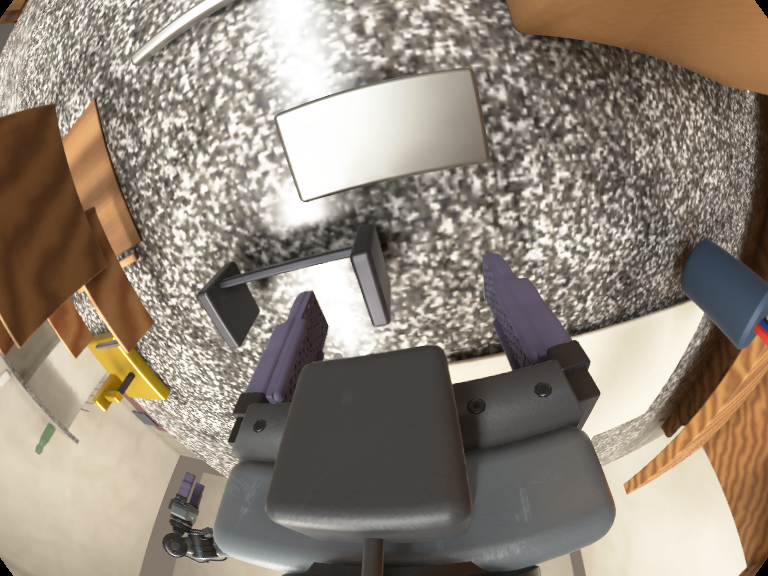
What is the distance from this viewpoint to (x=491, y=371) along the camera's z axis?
0.846 ft

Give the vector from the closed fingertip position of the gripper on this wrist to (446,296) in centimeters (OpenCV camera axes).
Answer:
(4.2, 0.4, 7.0)

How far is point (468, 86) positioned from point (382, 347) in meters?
0.220

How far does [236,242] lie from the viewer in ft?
0.669

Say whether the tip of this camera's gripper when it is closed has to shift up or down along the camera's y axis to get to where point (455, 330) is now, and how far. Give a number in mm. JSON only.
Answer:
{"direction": "down", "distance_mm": 35}

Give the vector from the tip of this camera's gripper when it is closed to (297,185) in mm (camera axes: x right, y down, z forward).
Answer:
(-62, -65, 1)

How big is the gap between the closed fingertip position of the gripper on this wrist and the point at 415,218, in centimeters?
6.4

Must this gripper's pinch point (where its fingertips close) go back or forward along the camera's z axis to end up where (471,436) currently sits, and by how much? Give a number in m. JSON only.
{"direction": "back", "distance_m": 0.102}

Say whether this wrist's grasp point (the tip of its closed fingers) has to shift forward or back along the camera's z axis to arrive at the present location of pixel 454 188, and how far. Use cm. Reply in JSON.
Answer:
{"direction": "forward", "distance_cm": 2.3}

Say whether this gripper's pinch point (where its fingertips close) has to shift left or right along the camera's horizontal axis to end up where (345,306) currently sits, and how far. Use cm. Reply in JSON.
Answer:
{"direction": "left", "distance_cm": 4.1}

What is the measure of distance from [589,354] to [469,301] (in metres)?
0.169

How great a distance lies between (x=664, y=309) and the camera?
221 millimetres

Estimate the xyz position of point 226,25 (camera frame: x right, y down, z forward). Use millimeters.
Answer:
(-109, -181, 113)

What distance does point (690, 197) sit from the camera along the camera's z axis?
15.9 cm

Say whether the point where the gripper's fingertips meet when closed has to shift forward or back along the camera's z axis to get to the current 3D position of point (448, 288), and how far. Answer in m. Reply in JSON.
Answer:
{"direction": "forward", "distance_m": 0.066}

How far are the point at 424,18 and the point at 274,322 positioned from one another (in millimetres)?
269

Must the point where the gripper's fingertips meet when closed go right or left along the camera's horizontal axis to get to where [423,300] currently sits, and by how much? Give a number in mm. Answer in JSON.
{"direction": "right", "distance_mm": 23}

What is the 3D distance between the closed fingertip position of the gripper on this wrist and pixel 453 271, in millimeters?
75

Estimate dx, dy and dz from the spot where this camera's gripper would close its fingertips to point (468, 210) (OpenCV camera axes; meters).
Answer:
(0.051, -0.058, 0.031)

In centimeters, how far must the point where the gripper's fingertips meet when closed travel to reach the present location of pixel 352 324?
9.9
